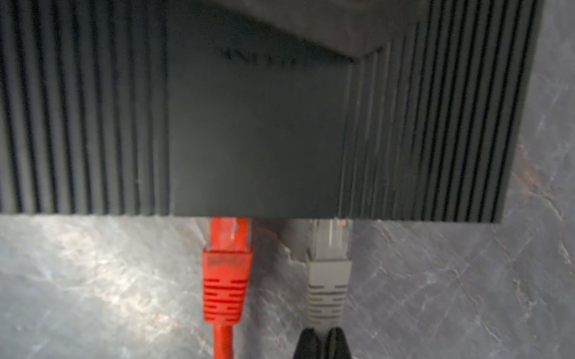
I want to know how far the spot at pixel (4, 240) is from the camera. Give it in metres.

Roughly 0.087 metres from the viewpoint.

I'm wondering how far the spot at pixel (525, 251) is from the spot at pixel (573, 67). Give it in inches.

About 2.9 inches, straight-line.

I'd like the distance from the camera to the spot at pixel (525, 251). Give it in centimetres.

Around 10.5 centimetres.

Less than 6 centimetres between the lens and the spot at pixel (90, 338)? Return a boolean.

False

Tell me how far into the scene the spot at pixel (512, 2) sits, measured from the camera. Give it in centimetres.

Estimated at 5.9 centimetres.

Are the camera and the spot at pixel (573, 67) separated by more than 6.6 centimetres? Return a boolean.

True

